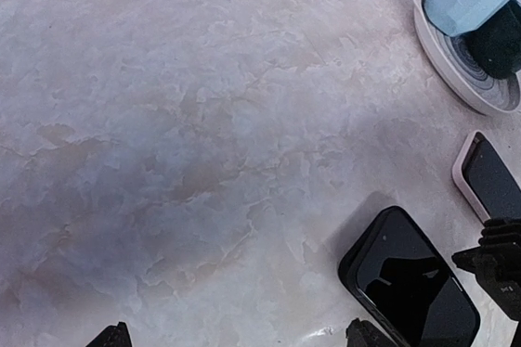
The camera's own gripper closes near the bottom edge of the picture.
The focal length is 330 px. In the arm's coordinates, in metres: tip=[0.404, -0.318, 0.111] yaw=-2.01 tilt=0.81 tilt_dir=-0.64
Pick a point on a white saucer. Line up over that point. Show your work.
White saucer: pixel (456, 83)
Where the gripper would land: (204, 317)
Gap right in the image ≈ 0.255 m
Gap up in the image ≈ 0.200 m
Image right, in the arm's axes = (cos(yaw), sin(yaw)) = (cos(-2.01), sin(-2.01)) = (-0.425, -0.905)
Image up, in the arm's axes = (-sin(yaw), cos(yaw)) = (0.905, -0.425)
Move = gap right × image right + gap up × image up = 0.255 × (-0.425, -0.905) + 0.200 × (0.905, -0.425) = (0.073, -0.316) m
Goal = tip + move = (0.404, -0.318) + (0.073, -0.316) = (0.477, -0.634) m
Length of the move = √(0.073² + (-0.316)²) = 0.324 m
Lined up already (within 0.02 m)? 0.324 ≥ 0.02, so no
